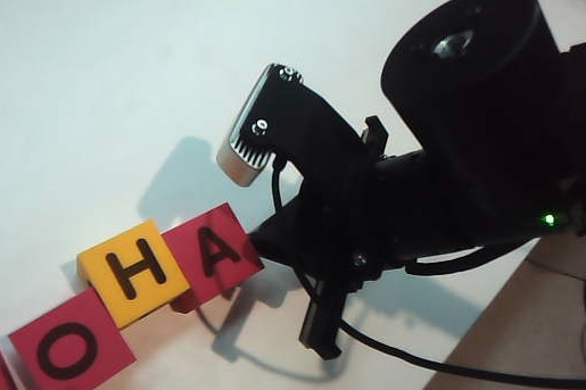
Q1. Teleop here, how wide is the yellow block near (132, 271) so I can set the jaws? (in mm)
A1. 49 millimeters

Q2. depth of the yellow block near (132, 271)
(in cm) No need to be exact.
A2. 31 centimeters

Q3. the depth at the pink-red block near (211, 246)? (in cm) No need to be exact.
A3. 33 centimeters

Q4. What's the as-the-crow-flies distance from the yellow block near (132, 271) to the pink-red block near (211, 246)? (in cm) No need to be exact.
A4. 5 centimeters

